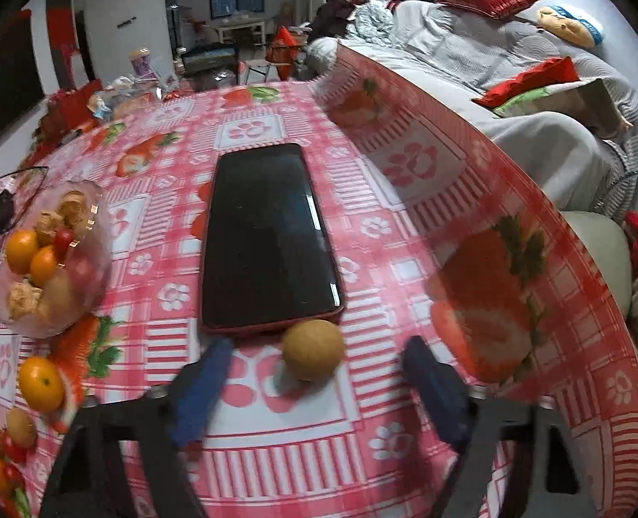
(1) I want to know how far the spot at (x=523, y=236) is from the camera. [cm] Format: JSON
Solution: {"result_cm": 10.8}
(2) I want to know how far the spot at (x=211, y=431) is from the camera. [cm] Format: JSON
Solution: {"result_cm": 9.3}
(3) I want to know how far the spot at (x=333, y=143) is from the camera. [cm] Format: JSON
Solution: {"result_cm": 23.2}
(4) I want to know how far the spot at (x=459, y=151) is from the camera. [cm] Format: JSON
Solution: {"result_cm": 14.8}
